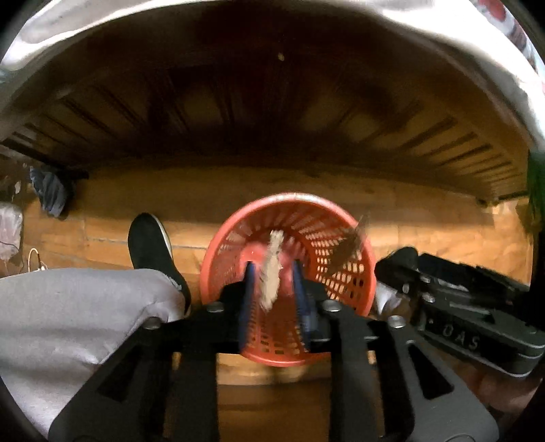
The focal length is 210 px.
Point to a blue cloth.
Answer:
[51,194]

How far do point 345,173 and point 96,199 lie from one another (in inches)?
28.90

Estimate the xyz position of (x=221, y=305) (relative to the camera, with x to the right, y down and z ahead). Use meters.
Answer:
(-0.022, 0.038, 0.083)

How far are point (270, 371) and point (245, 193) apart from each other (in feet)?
1.583

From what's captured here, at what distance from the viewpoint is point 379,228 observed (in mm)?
531

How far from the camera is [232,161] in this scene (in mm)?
500

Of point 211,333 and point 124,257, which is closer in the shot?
point 211,333

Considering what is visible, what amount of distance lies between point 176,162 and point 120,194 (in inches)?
8.44

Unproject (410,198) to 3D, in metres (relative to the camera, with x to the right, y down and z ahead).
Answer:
(0.437, -0.062, 0.554)

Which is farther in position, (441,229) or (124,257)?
(441,229)

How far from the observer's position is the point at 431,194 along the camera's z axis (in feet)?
1.866

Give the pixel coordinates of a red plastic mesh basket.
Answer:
[342, 274]

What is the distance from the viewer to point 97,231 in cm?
45.9

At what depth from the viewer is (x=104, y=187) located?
472 mm

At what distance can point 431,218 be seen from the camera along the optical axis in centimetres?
56.2

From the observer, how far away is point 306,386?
17.52 inches

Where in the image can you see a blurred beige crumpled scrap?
[271,275]

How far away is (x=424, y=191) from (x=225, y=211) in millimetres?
635

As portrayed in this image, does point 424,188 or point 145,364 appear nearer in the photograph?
point 145,364

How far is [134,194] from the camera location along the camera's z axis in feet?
1.578
